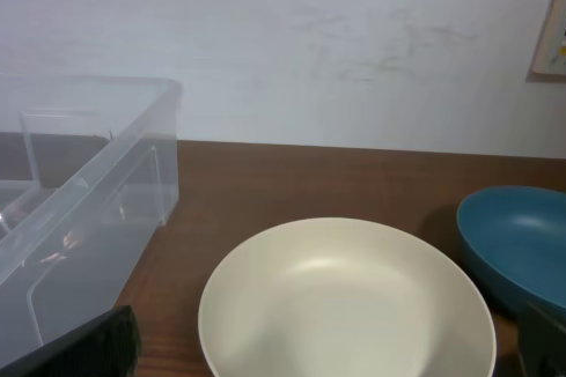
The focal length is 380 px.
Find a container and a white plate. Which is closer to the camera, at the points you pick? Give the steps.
Container: pixel (51, 216), depth ≈ 19.1 cm
White plate: pixel (344, 315), depth ≈ 31.4 cm
Comparison: 19.1 < 31.4
Answer: container
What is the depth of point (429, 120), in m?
0.604
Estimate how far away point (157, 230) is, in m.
0.400
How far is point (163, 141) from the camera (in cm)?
36.6
